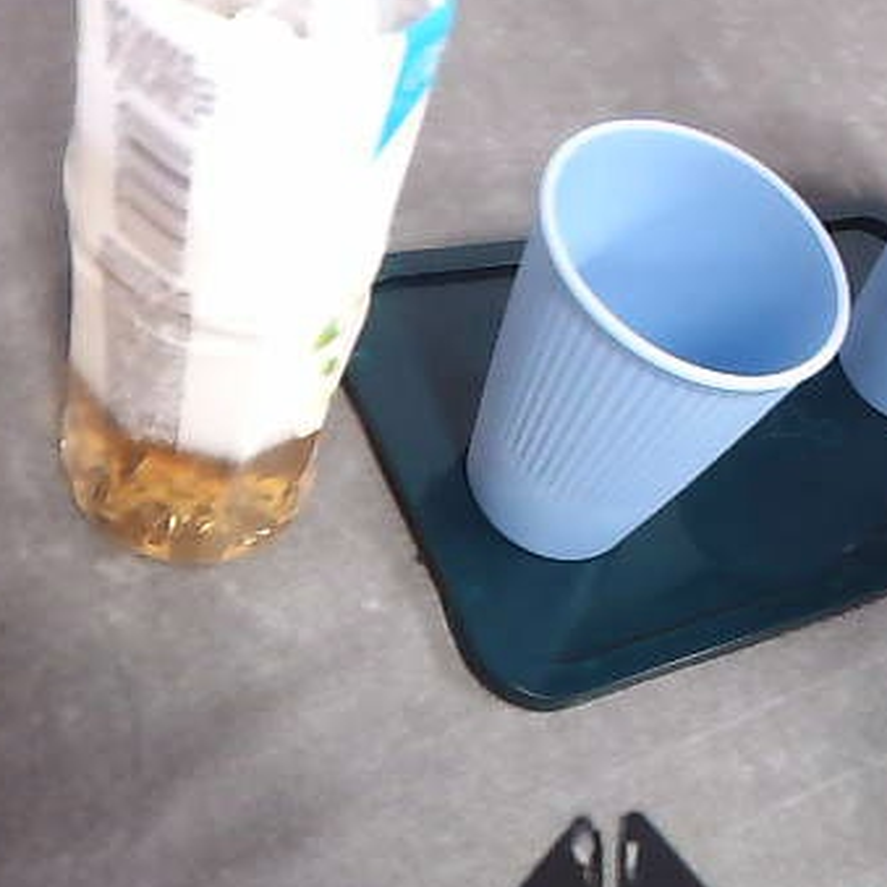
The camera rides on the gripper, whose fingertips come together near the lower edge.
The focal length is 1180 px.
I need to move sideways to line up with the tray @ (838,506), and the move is 8.1 cm to the right.
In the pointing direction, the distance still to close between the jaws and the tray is 30.2 cm.
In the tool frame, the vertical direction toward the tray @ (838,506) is down.
